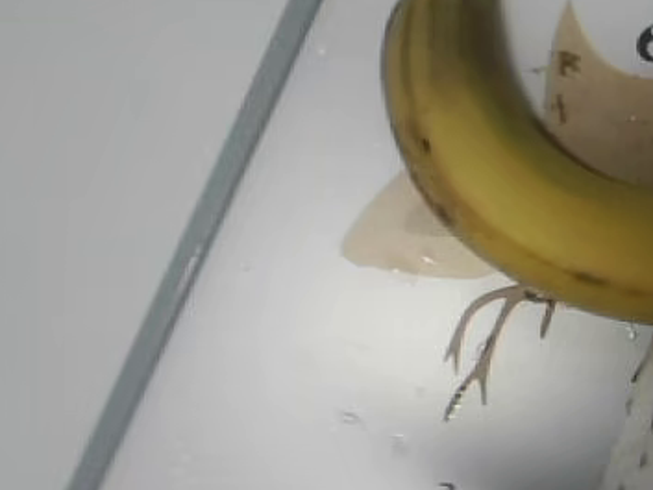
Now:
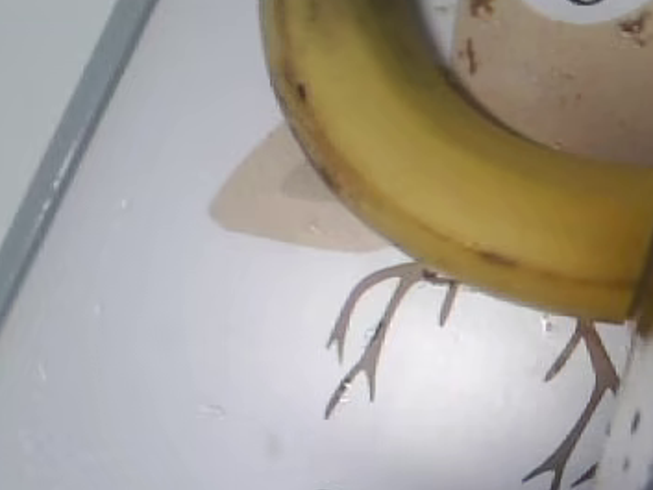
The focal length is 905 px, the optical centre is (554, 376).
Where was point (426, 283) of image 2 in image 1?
[528, 302]
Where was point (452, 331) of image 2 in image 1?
[551, 343]
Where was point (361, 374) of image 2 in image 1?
[474, 382]
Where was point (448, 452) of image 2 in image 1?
[551, 446]
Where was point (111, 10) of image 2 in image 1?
[249, 79]
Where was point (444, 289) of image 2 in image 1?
[544, 307]
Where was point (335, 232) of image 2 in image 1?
[448, 261]
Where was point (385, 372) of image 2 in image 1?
[495, 380]
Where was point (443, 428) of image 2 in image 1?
[545, 425]
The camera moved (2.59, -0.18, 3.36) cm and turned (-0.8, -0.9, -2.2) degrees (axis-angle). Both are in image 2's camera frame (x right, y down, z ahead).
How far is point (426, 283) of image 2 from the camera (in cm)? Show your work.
In image 1: (528, 302)
Lens distortion: small
Without the rotation = (528, 302) rotated by (0.8, 0.9, 2.2) degrees = (545, 289)
Disparity in x = 545 - 426 = 119 px
Pixels from centre = 545 - 554 = -9 px
Depth = (focal length × move right - pixels from centre × move ahead) / disparity = (905 × 2.59 - (-9) × 3.36) / 119 = (2343.95 - (-30.24)) / 119 = 2374.19 / 119 = 20.0 cm
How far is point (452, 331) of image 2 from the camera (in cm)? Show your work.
In image 1: (551, 343)
Lens distortion: small
Without the rotation = (551, 343) rotated by (0.8, 0.9, 2.2) degrees = (567, 331)
Disparity in x = 567 - 452 = 115 px
Pixels from centre = 567 - 554 = 13 px
Depth = (focal length × move right - pixels from centre × move ahead) / disparity = (905 × 2.59 - 13 × 3.36) / 115 = (2343.95 - 43.68) / 115 = 2300.27 / 115 = 20.0 cm
